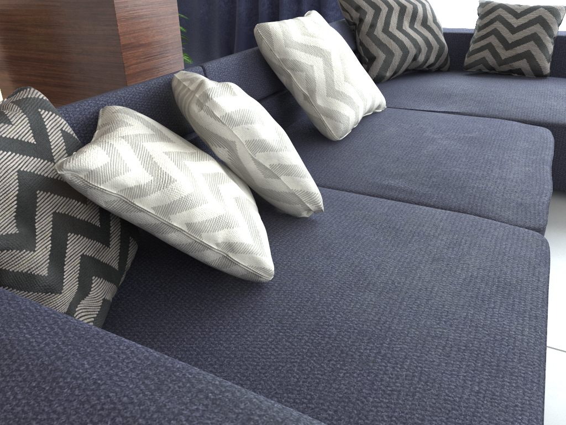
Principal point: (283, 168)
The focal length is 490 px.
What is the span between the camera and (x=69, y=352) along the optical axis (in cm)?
50

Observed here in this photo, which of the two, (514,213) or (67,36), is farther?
(67,36)

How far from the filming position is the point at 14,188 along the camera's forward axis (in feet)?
2.28

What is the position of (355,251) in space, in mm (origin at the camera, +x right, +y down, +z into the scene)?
(148, 169, 1002)

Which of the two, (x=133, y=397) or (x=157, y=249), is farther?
(x=157, y=249)

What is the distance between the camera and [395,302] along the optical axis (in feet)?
2.77

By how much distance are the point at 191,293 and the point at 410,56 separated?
1.88 metres

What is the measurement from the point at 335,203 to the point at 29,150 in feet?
2.35

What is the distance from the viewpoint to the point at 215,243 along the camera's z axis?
836 millimetres

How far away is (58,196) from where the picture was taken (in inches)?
30.2

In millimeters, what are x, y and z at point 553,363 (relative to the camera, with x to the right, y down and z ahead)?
(622, 449, 1125)

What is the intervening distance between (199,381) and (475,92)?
6.34ft

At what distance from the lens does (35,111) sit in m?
0.85

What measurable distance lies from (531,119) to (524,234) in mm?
901

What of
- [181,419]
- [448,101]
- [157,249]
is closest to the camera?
[181,419]

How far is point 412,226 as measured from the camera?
111cm

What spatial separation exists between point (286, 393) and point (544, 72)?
7.15 feet

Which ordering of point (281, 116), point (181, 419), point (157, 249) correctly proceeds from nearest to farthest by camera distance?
point (181, 419)
point (157, 249)
point (281, 116)

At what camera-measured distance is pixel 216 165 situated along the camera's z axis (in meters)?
1.00

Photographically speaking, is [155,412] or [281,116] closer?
[155,412]

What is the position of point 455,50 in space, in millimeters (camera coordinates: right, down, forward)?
(938, -644, 2651)

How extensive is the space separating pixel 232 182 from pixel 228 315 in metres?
0.26

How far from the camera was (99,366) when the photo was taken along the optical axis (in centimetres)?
48
